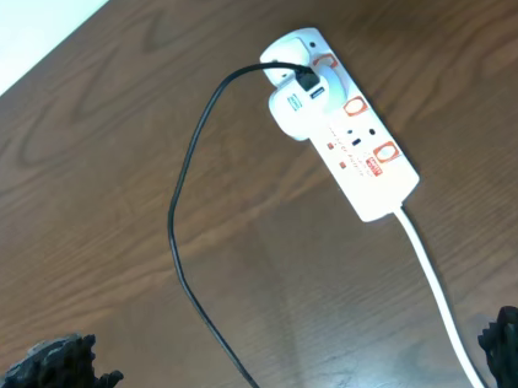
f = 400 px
**Question:** Which way must you shift to be aligned with the socket located at (347, 130): left or right?
**Answer:** right

**Question:** How far the fingers are from the black plug located at (309, 80)? I need it in mm. Leave out the unit.
**Answer:** 305

**Question:** The socket located at (347, 130): how far in front of the fingers, along the direction the hand points? I need it in mm. Leave out the unit.
**Answer:** 305

